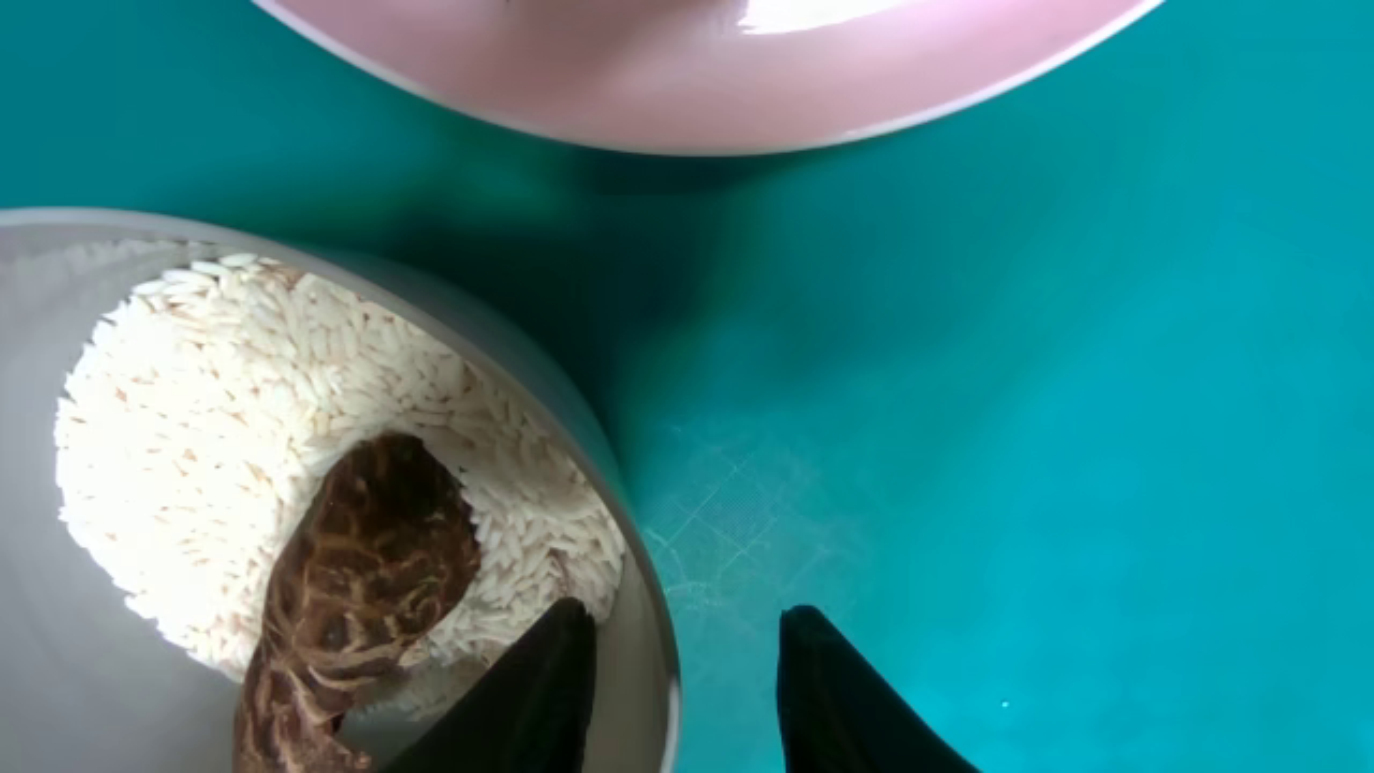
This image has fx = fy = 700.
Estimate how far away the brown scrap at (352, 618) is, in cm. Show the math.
True span ~ 2.3 cm
Opposite edges: (272, 575), (408, 648)
Span in the image = sqrt((408 - 272)**2 + (648 - 575)**2) = 154 px
Depth = focal length * true span / span in the image = 700 * 2.3 / 154 = 10.5 cm
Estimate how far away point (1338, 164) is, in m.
0.113
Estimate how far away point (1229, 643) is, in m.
0.146
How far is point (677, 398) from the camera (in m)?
0.127
